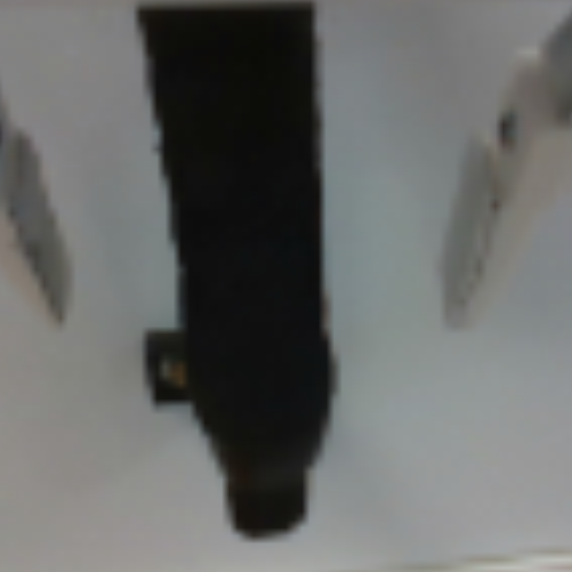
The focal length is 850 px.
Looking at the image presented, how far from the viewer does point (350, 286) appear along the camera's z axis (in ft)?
0.895

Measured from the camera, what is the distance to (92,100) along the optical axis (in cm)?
24.1

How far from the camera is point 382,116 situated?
25.7 centimetres

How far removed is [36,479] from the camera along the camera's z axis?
0.277 meters

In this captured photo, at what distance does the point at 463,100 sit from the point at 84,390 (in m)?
0.148

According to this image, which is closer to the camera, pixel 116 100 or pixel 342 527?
pixel 116 100

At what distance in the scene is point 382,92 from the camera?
10.02 inches

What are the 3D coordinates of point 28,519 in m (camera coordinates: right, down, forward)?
(-0.085, 0.077, 0.282)

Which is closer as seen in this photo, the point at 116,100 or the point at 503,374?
the point at 116,100

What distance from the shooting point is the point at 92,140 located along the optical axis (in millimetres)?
246

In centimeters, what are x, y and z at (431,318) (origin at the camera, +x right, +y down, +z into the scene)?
(4.8, 1.1, 28.3)

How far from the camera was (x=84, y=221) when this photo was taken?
0.253 meters

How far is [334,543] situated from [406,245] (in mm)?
111

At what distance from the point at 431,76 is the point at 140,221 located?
0.098 metres

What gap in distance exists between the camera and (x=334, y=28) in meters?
0.247

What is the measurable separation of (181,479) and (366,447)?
0.064m

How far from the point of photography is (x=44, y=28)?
23.6 cm

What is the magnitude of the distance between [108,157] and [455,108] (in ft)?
0.348

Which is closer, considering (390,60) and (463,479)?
(390,60)

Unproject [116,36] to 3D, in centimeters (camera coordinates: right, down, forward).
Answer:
(-4.8, -7.0, 23.8)

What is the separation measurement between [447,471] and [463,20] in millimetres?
152
